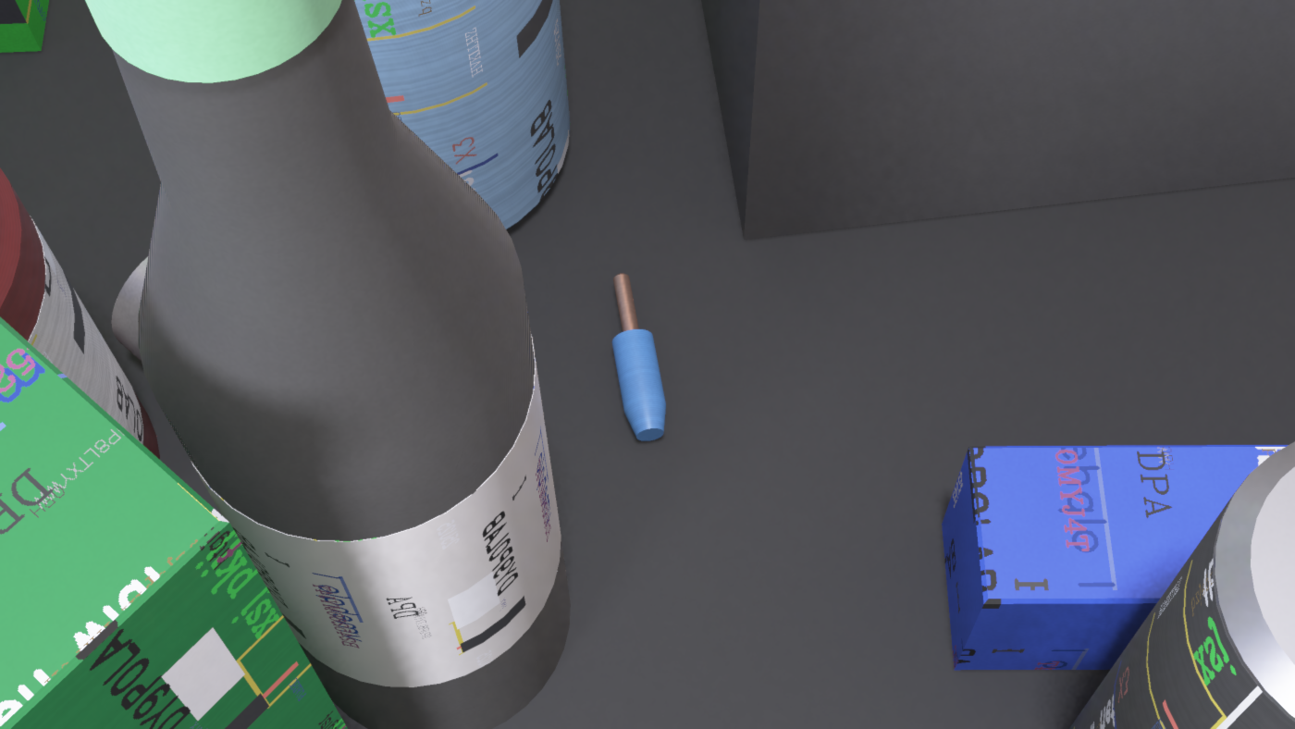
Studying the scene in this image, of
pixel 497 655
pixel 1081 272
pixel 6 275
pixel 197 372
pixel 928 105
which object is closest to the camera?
pixel 197 372

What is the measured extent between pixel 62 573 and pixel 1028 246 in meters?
0.277

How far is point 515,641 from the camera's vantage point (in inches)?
13.65

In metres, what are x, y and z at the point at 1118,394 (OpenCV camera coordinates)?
(0.112, 0.007, 0.416)

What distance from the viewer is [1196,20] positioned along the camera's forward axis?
38.1cm

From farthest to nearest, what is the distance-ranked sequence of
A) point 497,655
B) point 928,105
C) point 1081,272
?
point 1081,272 → point 928,105 → point 497,655

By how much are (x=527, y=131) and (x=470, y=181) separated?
18 mm

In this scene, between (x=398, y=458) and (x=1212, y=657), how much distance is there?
125mm

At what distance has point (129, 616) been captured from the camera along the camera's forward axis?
0.735 feet

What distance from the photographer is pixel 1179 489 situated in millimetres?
357

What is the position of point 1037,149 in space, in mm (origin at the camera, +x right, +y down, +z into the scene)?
(93, -52, 418)

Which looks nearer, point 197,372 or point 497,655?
point 197,372

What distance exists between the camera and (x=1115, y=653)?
0.374m

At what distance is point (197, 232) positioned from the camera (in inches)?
8.99

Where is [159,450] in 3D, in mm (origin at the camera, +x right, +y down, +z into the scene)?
(-115, 20, 412)

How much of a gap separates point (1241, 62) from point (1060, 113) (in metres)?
0.041

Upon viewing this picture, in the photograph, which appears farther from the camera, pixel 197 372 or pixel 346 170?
pixel 197 372

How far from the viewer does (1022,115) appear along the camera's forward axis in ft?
1.326

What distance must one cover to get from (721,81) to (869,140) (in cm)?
5.7

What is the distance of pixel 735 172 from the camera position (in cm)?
43.7

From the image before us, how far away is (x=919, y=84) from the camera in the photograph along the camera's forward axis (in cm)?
38.9

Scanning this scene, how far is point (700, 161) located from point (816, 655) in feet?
0.442
